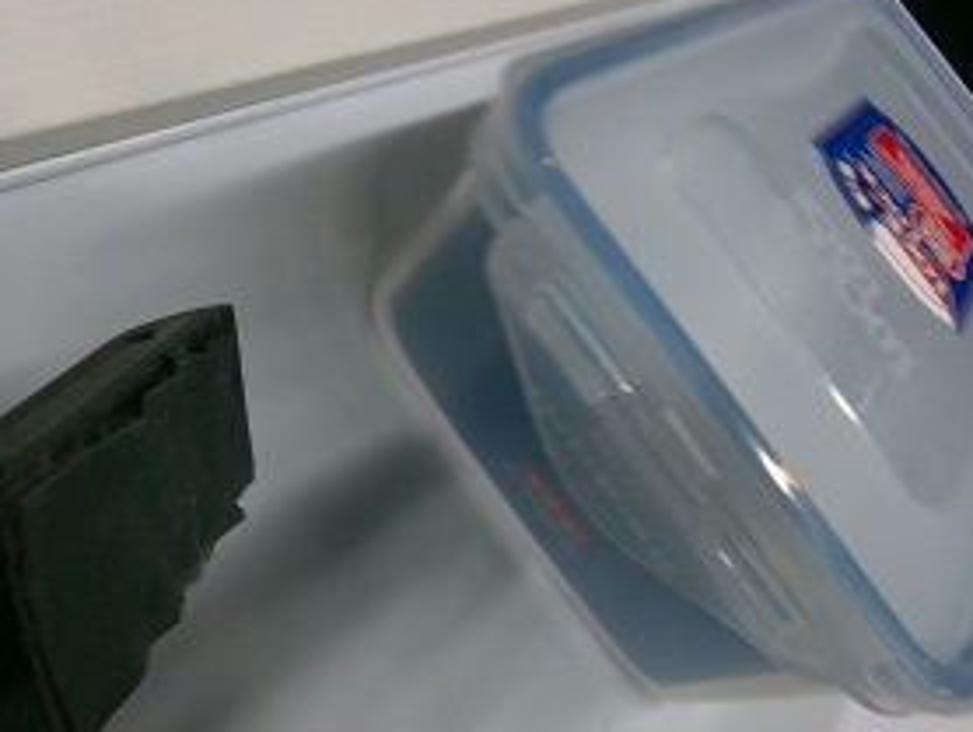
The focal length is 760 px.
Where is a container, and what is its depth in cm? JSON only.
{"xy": [778, 243], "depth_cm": 13.9}
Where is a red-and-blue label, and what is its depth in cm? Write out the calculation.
Pixel: (897, 197)
Edges: (843, 118), (972, 302)
Apparent size = √((972 − 843)² + (302 − 118)²) = 225 px
Actual size ≈ 5.1 cm
Depth = focal length × actual size / apparent size = 760 × 5.1 / 225 = 17.2 cm
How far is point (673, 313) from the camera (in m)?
0.115
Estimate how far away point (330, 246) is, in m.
0.165
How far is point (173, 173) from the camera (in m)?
0.152
